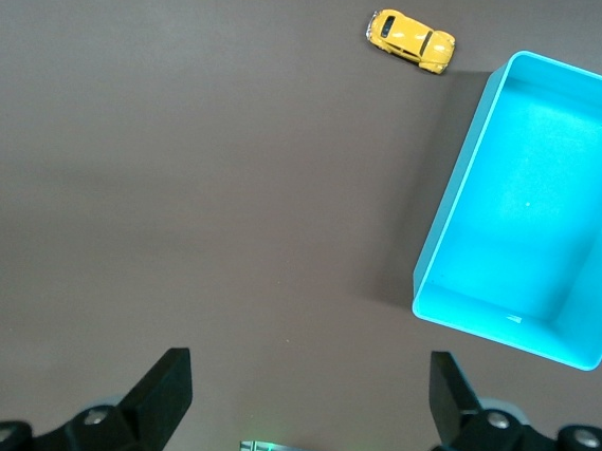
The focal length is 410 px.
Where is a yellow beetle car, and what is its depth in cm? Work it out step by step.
Pixel: (396, 33)
Edge pixels: (369, 21), (450, 57)
Apparent size = √((450 − 369)² + (57 − 21)²) = 89 px
Actual size ≈ 11.1 cm
Depth = focal length × actual size ÷ apparent size = 410 × 11.1 ÷ 89 = 51.1 cm
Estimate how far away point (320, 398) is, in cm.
65.4
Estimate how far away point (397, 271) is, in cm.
59.4
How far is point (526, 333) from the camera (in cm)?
52.6
